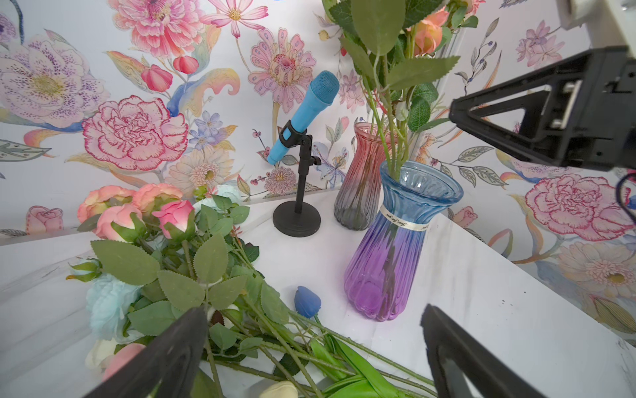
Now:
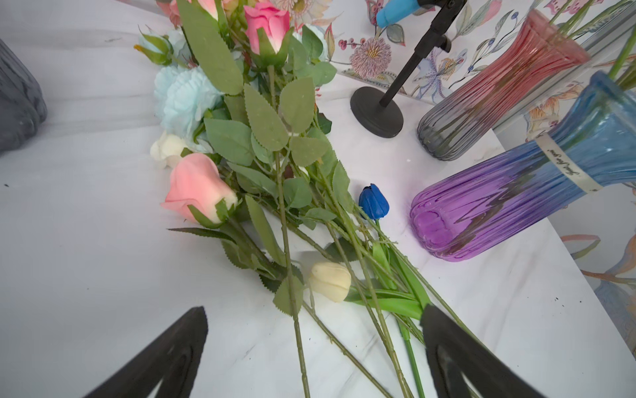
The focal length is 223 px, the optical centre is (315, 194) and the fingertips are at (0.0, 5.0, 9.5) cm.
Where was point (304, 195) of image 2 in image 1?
[229, 335]
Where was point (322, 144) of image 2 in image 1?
[242, 278]
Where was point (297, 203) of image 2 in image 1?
[227, 344]
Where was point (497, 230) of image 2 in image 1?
[400, 278]
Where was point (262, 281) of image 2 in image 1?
out of view
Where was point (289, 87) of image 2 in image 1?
[200, 251]
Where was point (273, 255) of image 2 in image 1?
out of view
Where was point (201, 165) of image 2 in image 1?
[130, 354]
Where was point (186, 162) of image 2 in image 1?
[117, 358]
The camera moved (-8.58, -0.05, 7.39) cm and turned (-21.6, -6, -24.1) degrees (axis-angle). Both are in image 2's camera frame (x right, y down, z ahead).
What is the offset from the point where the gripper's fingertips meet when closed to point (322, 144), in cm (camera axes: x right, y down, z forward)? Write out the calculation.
In image 1: (242, 278)
Lens distortion: small
Corrected for the turn = (242, 278) rotated by (21.6, 6, 24.1) degrees = (260, 162)
Disparity in x = 260 - 322 = -62 px
Pixels from centre = 260 - 315 = -55 px
Depth = (focal length × move right - pixels from centre × move ahead) / disparity = (223 × (-8.58) - (-55) × 7.39) / (-62) = (-1913.34 - (-406.45)) / (-62) = -1506.89 / (-62) = 24.3 cm
Right of the camera ≈ 0.8 cm
Down from the camera ≈ -5.0 cm
From the fingertips = (right, down, depth) - fingertips = (0.8, -5.0, 24.3) - (0.0, 5.0, 9.5) = (0.8, -10.0, 14.8) cm
Would closing now pinch that exact spot? no
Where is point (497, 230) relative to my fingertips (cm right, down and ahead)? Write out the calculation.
In image 1: (400, 278)
Lens distortion: small
Corrected for the turn = (400, 278) rotated by (21.6, 6, 24.1) degrees = (395, 224)
Disparity in x = 395 - 497 = -102 px
Pixels from centre = 395 - 315 = 80 px
Depth = (focal length × move right - pixels from centre × move ahead) / disparity = (223 × (-8.58) - 80 × 7.39) / (-102) = (-1913.34 - 591.2) / (-102) = -2504.54 / (-102) = 24.6 cm
Right of the camera ≈ 20.2 cm
Down from the camera ≈ 3.7 cm
From the fingertips = (right, down, depth) - fingertips = (20.2, 3.7, 24.6) - (0.0, 5.0, 9.5) = (20.2, -1.3, 15.1) cm
Would closing now pinch that exact spot? no
